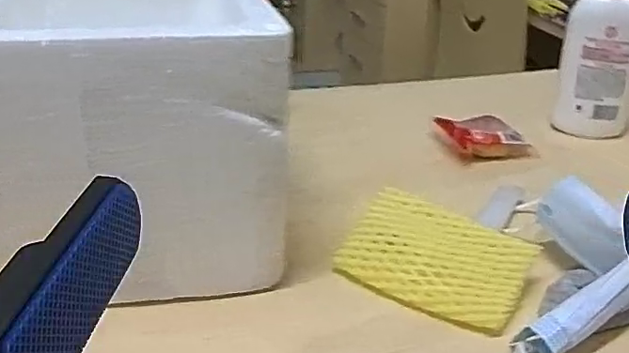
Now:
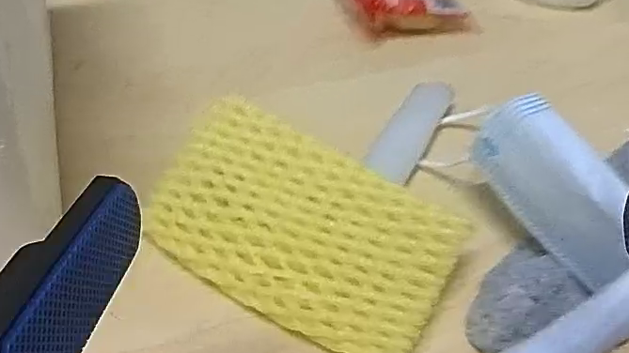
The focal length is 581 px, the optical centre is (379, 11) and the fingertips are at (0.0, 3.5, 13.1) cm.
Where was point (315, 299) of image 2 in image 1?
[449, 290]
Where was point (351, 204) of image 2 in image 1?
[467, 240]
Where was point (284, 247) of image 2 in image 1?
[428, 264]
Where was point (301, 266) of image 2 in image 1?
[439, 274]
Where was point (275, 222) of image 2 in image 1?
[422, 252]
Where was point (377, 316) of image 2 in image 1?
[487, 296]
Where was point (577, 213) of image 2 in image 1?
[604, 241]
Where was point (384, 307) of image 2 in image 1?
[490, 290]
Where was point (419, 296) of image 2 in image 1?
[511, 284]
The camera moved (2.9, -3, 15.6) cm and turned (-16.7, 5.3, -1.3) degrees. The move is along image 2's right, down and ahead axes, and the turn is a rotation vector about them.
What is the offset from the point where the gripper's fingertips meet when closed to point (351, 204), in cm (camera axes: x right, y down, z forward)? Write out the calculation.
In image 1: (467, 240)
Lens distortion: too large to triangulate
Estimated depth: about 19.6 cm
Right of the camera: about -1.0 cm
Down from the camera: about 6.8 cm
From the fingertips = (right, down, depth) - fingertips = (-1.0, 6.8, 19.6) - (0.0, 3.5, 13.1) = (-1.0, 3.3, 6.5) cm
Between the fingers? no
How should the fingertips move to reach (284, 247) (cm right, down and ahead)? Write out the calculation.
In image 1: (428, 264)
Lens distortion: too large to triangulate
Estimated depth: about 18.5 cm
Right of the camera: about -3.3 cm
Down from the camera: about 8.0 cm
From the fingertips = (right, down, depth) - fingertips = (-3.3, 8.0, 18.5) - (0.0, 3.5, 13.1) = (-3.3, 4.5, 5.4) cm
Between the fingers? no
